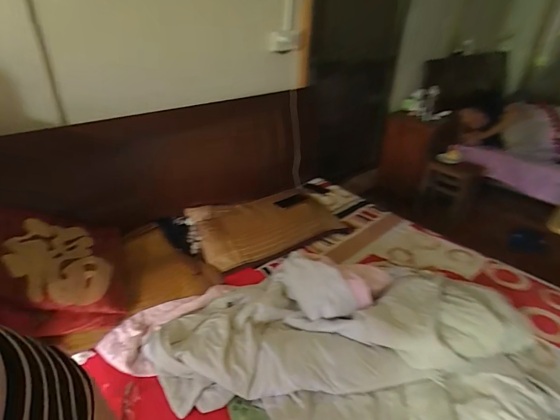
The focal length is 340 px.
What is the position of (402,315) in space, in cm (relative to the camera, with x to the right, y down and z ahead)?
(34.7, 29.9, 95.9)

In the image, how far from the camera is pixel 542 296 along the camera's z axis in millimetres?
1282

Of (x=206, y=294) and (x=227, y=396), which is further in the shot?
(x=206, y=294)

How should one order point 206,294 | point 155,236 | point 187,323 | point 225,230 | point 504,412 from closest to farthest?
point 504,412
point 187,323
point 206,294
point 155,236
point 225,230

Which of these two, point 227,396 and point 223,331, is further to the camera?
point 223,331

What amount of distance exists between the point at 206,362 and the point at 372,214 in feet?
3.763

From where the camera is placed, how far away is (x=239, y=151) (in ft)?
5.060

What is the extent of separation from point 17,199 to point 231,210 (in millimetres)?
767

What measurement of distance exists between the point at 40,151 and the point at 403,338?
4.066 feet

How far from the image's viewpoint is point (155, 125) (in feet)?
4.353

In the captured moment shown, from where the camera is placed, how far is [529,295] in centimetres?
129.2

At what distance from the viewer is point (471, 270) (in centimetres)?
142.4

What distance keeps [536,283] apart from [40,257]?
1.721 meters

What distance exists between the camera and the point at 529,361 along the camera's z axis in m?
1.016

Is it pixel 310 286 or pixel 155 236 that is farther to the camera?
pixel 155 236

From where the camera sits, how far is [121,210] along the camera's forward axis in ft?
4.231

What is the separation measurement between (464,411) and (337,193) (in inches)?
47.74

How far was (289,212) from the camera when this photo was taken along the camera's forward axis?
1.518 meters

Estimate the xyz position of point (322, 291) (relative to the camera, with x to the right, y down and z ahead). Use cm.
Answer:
(13.4, 25.6, 105.8)

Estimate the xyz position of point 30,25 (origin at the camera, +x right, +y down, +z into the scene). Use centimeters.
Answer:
(-67.6, -49.9, 91.8)

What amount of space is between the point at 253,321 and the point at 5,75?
40.97 inches

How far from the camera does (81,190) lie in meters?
1.164

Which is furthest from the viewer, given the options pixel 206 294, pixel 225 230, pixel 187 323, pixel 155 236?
pixel 225 230
